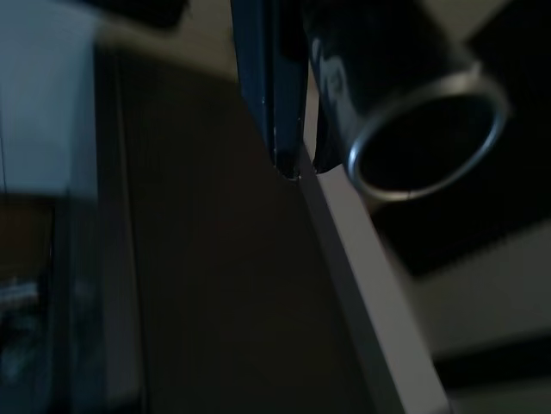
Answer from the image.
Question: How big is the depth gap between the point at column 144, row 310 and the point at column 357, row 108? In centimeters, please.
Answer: 47.0 cm.

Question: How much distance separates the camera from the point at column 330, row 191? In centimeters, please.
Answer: 89.7 cm.

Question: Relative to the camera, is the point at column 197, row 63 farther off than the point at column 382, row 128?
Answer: Yes.

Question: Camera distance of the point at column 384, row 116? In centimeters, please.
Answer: 7.9 cm.

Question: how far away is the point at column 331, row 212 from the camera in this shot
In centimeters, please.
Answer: 85.9 cm.

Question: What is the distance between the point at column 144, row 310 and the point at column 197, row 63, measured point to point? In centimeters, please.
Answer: 67.6 cm.

